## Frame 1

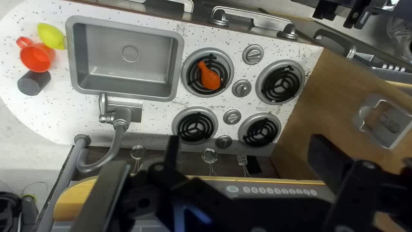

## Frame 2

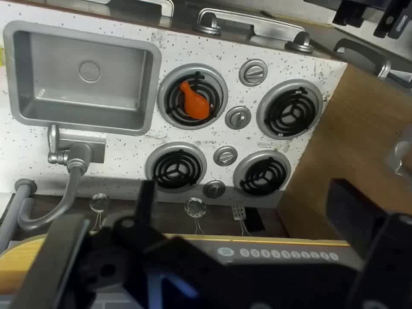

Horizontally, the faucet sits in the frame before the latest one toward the left.
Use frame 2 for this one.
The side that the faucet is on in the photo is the left.
